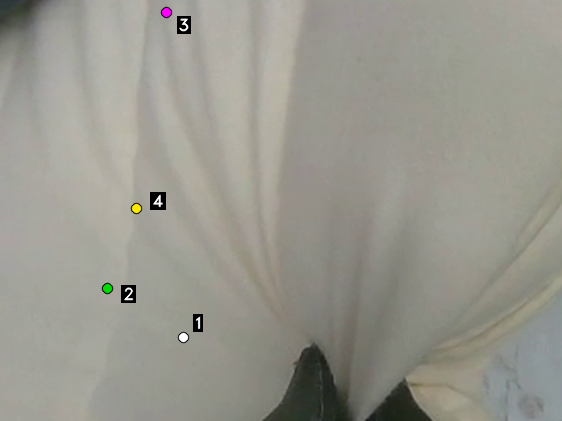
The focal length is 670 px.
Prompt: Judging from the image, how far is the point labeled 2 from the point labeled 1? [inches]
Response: Approx. 1.1 inches.

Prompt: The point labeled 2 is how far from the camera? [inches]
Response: Approx. 7.9 inches.

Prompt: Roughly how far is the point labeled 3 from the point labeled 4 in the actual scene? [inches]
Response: Approx. 2.3 inches.

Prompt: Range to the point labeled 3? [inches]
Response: Approx. 8.0 inches.

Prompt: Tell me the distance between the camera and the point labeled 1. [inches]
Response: Approx. 7.5 inches.

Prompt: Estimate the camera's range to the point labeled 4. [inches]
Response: Approx. 8.0 inches.

